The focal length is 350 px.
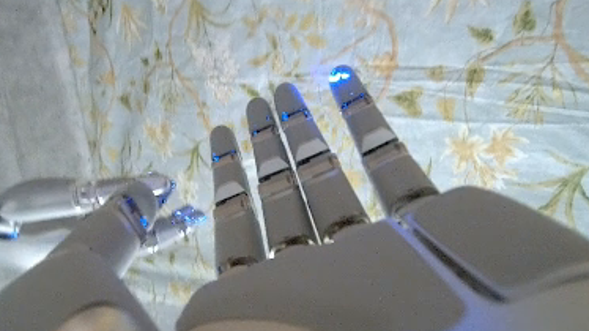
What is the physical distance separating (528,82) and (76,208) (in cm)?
58.3

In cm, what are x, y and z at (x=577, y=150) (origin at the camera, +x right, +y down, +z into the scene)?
(38.7, -1.9, 53.1)

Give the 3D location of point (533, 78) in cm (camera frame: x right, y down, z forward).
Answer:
(32.8, -11.1, 52.7)

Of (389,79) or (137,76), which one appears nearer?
(389,79)

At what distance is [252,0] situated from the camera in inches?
25.74

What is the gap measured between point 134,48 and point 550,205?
852mm

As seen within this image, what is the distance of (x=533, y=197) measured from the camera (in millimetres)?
567

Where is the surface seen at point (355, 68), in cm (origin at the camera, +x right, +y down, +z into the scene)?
(10.0, -15.3, 61.7)

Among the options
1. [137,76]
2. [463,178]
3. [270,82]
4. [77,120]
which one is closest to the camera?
[463,178]

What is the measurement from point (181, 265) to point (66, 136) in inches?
18.69

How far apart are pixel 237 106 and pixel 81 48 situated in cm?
49.6

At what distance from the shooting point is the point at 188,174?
2.749 ft

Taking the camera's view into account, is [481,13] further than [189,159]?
No

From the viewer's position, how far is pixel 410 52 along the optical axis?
57.8cm

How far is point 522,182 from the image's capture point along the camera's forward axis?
0.568 metres

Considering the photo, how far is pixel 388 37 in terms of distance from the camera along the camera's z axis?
0.583 m

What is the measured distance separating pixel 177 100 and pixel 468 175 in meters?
0.603

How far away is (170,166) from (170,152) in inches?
1.39

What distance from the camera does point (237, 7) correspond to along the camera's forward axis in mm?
670

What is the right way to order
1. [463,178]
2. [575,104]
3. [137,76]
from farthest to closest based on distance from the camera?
[137,76] > [463,178] > [575,104]

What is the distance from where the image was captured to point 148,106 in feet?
2.727

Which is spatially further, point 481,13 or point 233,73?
point 233,73

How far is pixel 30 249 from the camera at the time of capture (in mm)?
253
